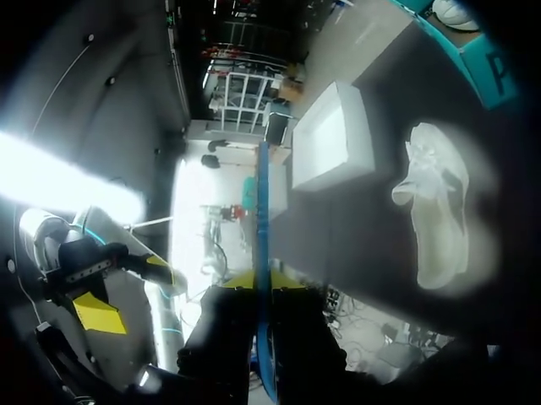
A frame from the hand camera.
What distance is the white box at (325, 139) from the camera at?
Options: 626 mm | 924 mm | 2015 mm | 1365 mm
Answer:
626 mm
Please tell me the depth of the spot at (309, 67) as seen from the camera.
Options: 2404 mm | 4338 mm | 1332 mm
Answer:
2404 mm
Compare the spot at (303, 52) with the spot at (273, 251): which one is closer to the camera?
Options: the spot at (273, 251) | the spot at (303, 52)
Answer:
the spot at (273, 251)
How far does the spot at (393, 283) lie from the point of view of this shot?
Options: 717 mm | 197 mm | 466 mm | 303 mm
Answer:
303 mm
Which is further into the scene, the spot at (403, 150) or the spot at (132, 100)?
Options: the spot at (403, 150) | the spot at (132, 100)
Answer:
the spot at (132, 100)
